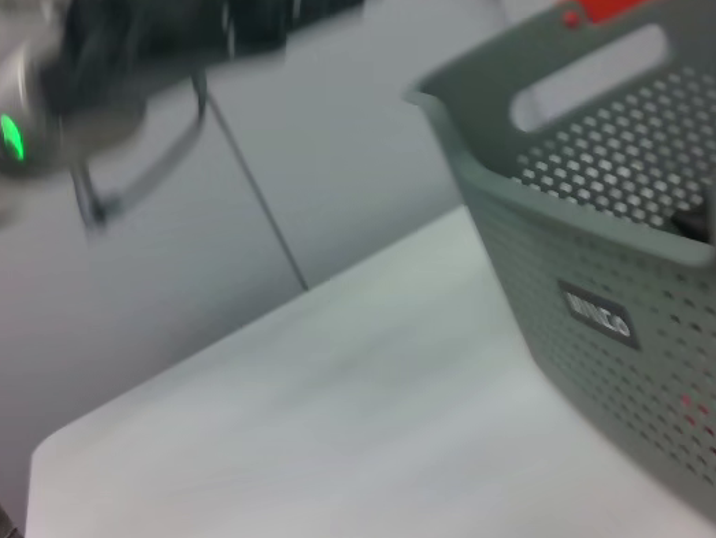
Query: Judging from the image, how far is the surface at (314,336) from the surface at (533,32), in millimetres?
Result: 314 millimetres
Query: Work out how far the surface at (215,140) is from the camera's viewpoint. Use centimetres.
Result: 80.9 centimetres
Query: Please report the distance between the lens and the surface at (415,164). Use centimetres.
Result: 86.6 centimetres
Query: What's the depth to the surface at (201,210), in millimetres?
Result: 828 millimetres
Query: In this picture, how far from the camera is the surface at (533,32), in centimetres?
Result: 50.0 centimetres
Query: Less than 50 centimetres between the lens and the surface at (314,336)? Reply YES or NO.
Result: NO
